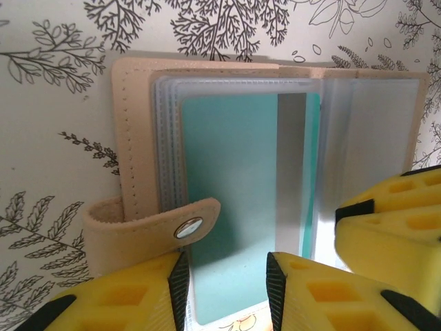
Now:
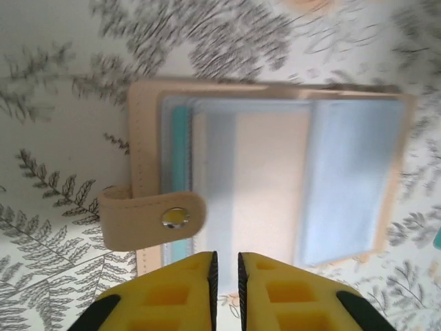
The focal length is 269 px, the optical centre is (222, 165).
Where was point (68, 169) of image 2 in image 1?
[13, 184]
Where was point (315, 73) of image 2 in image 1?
[320, 49]
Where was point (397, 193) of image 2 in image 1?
hidden
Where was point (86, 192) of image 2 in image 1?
[42, 213]
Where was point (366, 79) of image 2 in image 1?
[372, 56]
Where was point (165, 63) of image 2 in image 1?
[141, 34]
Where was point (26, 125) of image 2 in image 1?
out of view
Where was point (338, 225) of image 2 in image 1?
hidden
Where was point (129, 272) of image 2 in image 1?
hidden
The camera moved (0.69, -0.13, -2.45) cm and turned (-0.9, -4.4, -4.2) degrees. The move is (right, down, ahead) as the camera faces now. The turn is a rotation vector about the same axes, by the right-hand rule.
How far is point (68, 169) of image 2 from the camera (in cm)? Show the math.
Same point in image 1: (13, 184)
Lens distortion: small
With the camera's turn undone = (13, 184) rotated by (0.9, 4.4, 4.2) degrees = (44, 165)
Disparity in x = 44 - 68 = -24 px
Pixels from centre = 44 - 222 = -178 px
Depth = (focal length · move right - pixels from centre · move ahead) / disparity = (269 · 0.69 - (-178) · (-2.45)) / (-24) = (185.61 - 436.1) / (-24) = -250.49 / (-24) = 10.4 cm
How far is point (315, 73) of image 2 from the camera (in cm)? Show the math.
Same point in image 1: (320, 49)
Lens distortion: small
With the camera's turn undone = (320, 49) rotated by (0.9, 4.4, 4.2) degrees = (354, 49)
Disparity in x = 354 - 315 = 39 px
Pixels from centre = 354 - 222 = 132 px
Depth = (focal length · move right - pixels from centre · move ahead) / disparity = (269 · 0.69 - 132 · (-2.45)) / 39 = (185.61 - (-323.4)) / 39 = 509.01 / 39 = 13.1 cm
